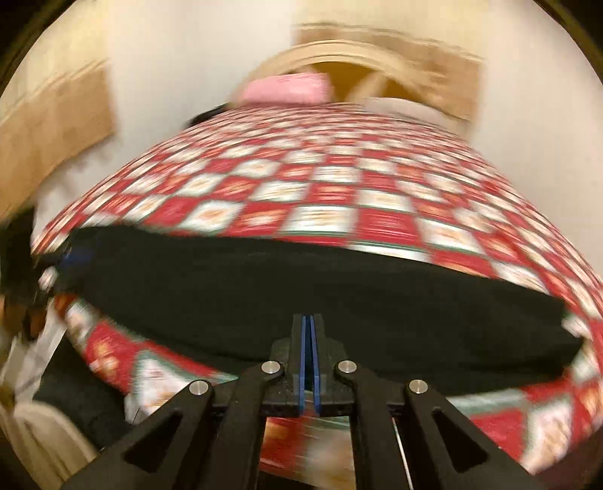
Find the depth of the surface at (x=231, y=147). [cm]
61.4 centimetres
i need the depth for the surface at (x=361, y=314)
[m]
0.198 metres
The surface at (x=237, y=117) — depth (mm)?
1035 millimetres
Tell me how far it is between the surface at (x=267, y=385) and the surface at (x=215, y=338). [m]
0.150 metres
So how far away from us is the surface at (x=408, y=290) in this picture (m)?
0.208 metres
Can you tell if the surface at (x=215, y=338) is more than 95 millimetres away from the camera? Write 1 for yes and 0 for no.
1
